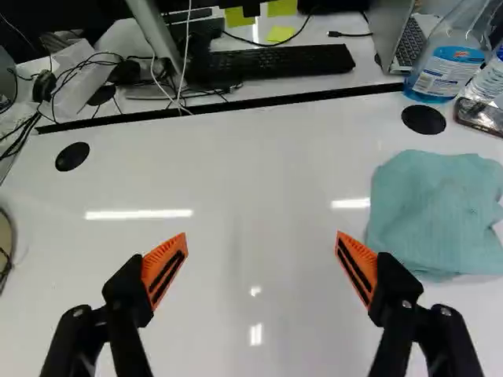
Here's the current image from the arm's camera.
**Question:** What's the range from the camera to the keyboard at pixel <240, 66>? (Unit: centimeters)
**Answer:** About 49.6 centimeters.

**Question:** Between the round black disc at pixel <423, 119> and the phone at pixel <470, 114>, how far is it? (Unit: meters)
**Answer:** Roughly 0.097 meters in a straight line.

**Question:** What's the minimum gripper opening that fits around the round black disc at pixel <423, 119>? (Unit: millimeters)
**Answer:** The round black disc at pixel <423, 119>: about 93 millimeters.

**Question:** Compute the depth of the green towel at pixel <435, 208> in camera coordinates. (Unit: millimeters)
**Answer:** 281 millimeters from the camera.

